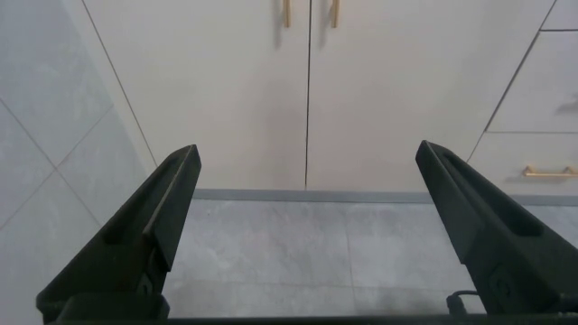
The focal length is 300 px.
- depth reading for point (x=302, y=280): 77.3 centimetres
- point (x=377, y=102) rearward offset from point (x=29, y=302): 16.1 centimetres
- more remote of point (x=252, y=100) and point (x=372, y=52): point (x=252, y=100)
- camera-to-point (x=523, y=29) distance: 50.8 centimetres
- distance camera to point (x=31, y=129): 45.9 centimetres
